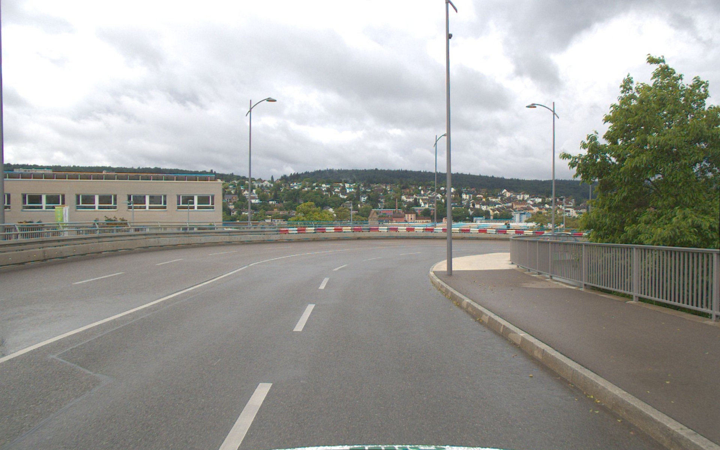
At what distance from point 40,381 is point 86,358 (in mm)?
996

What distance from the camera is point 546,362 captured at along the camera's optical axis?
689 cm

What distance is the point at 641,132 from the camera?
42.3ft

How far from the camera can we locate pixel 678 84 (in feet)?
43.4

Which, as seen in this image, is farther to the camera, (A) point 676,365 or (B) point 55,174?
(B) point 55,174

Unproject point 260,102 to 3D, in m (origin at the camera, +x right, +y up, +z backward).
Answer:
(-6.54, 7.02, -37.63)

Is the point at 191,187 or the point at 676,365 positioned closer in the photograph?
the point at 676,365

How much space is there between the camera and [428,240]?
48207 mm

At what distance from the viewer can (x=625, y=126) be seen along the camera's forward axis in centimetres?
1350

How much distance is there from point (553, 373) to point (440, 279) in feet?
34.2

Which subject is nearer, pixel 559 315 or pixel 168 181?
pixel 559 315

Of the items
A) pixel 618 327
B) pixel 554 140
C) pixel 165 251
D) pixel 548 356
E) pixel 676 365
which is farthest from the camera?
pixel 554 140

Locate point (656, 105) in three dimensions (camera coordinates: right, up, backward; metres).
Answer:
(6.65, 2.53, -13.87)

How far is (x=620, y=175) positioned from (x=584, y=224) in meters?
1.70

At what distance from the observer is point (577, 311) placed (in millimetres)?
9982

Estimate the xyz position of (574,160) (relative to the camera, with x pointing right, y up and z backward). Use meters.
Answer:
(4.83, 1.34, -14.04)

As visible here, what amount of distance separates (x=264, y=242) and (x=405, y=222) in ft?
51.7

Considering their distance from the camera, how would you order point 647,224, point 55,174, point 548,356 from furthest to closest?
point 55,174 > point 647,224 > point 548,356

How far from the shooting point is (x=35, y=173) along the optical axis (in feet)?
206

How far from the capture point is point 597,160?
13.8 metres

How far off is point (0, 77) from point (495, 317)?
1616cm

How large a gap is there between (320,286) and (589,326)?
7.97 meters

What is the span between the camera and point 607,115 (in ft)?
48.5
